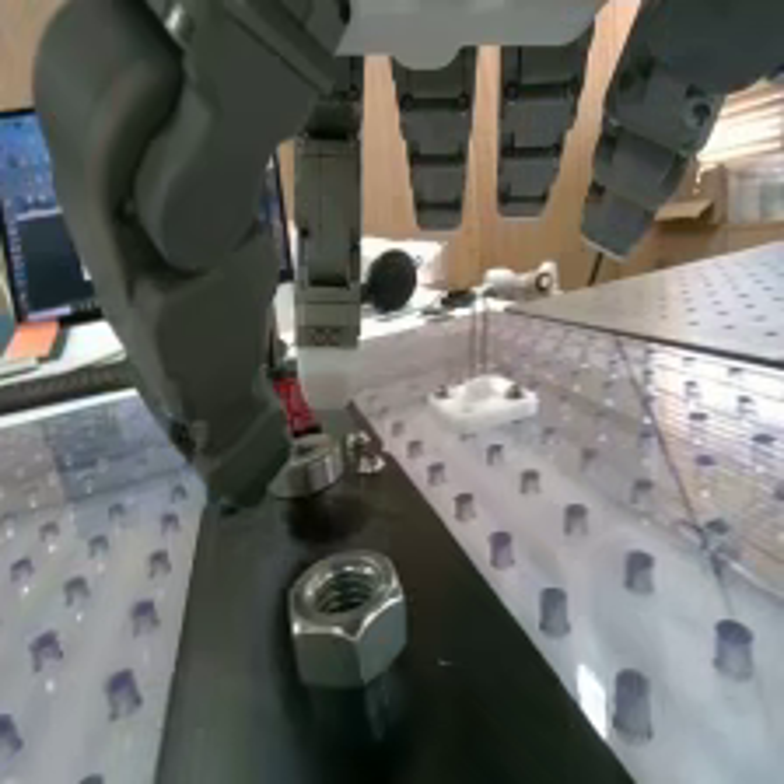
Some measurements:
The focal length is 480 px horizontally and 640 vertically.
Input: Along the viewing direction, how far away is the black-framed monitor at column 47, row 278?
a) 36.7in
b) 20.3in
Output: a
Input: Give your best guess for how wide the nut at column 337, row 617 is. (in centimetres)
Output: 1.9cm
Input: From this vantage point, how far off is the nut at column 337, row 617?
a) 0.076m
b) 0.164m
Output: a
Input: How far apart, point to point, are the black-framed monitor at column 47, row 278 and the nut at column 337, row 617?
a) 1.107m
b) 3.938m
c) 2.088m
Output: a
